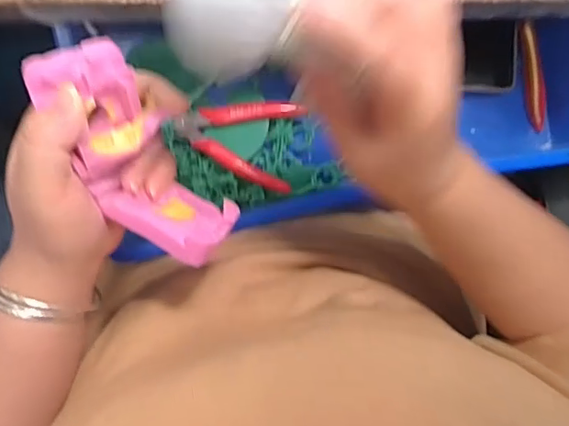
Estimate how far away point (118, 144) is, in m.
0.246
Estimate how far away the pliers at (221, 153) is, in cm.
43.9
